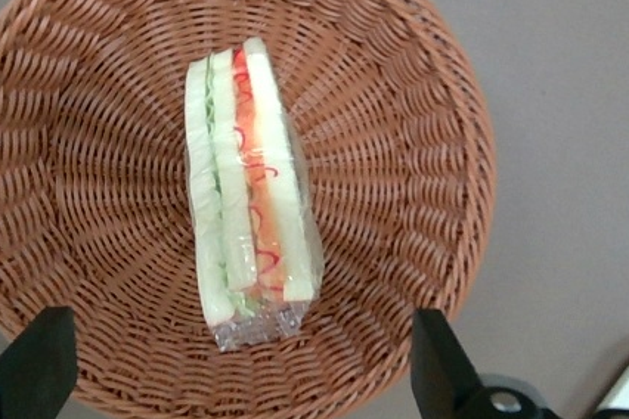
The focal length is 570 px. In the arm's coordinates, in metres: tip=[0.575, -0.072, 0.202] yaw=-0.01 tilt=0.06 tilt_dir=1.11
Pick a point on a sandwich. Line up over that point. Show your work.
Sandwich: pixel (248, 192)
Where the gripper would land: (255, 234)
Error right in the image ≈ -0.003 m
Error up in the image ≈ 0.016 m
Image right, in the arm's axes = (cos(yaw), sin(yaw)) = (cos(-0.01), sin(-0.01)) = (1.000, -0.010)
Image up, in the arm's axes = (-sin(yaw), cos(yaw)) = (0.010, 1.000)
Move = error right × image right + error up × image up = -0.003 × (1.000, -0.010) + 0.016 × (0.010, 1.000) = (-0.003, 0.016) m
Target = tip + move = (0.575, -0.072) + (-0.003, 0.016) = (0.572, -0.056) m
Length of the move = √((-0.003)² + 0.016²) = 0.016 m
Already lined up (within 0.02 m)? 0.016 < 0.02, so yes
